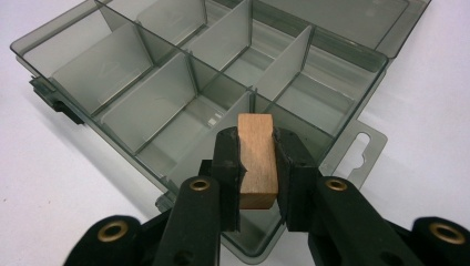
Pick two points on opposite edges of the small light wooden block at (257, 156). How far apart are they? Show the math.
Actual span ≈ 3.5 cm
Edge pixels: (257, 114), (259, 208)
Apparent span = √((259 - 257)² + (208 - 114)²) = 94 px
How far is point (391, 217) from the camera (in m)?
0.131
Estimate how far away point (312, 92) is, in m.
0.172
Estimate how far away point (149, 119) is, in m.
0.147
